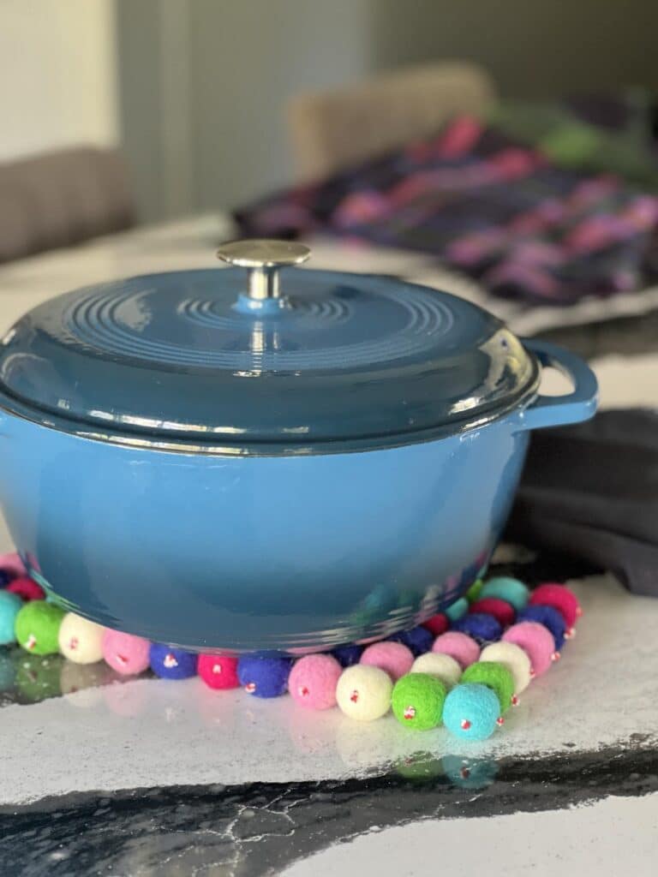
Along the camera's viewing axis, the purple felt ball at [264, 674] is 0.83 meters out.
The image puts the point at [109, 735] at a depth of 0.81 meters.
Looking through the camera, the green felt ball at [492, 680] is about 0.83 meters away.
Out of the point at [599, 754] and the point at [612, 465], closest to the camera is the point at [599, 754].
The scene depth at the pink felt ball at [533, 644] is 0.86 meters.
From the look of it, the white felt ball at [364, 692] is 0.82 meters from the camera.
